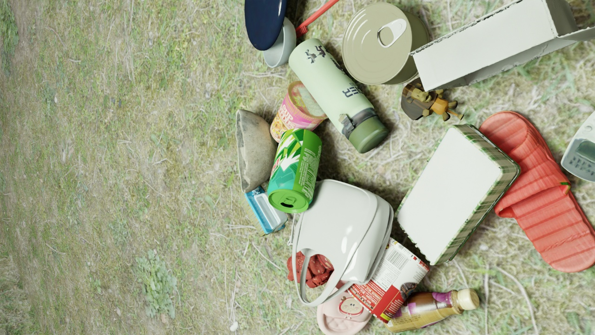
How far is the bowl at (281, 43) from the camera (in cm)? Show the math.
Opposite edges: (294, 26), (268, 66)
Physical size across the view ≈ 9.7 cm
Size in the image = √((294 − 268)² + (66 − 26)²) = 48 px
Focal length ≈ 430 px
Distance = focal length × physical size ÷ size in the image = 430 × 9.7 ÷ 48 = 86.9 cm
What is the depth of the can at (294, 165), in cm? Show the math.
Opposite edges: (305, 129), (286, 213)
Physical size across the view ≈ 15.9 cm
Size in the image = √((305 − 286)² + (213 − 129)²) = 86 px
Distance = focal length × physical size ÷ size in the image = 430 × 15.9 ÷ 86 = 79.5 cm
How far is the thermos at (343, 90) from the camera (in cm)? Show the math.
Opposite edges: (298, 44), (378, 146)
Physical size across the view ≈ 23.5 cm
Size in the image = √((378 − 298)² + (146 − 44)²) = 130 px
Distance = focal length × physical size ÷ size in the image = 430 × 23.5 ÷ 130 = 77.7 cm
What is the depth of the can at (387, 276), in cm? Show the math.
Opposite edges: (411, 251), (366, 308)
Physical size across the view ≈ 12.2 cm
Size in the image = √((411 − 366)² + (308 − 251)²) = 73 px
Distance = focal length × physical size ÷ size in the image = 430 × 12.2 ÷ 73 = 71.9 cm
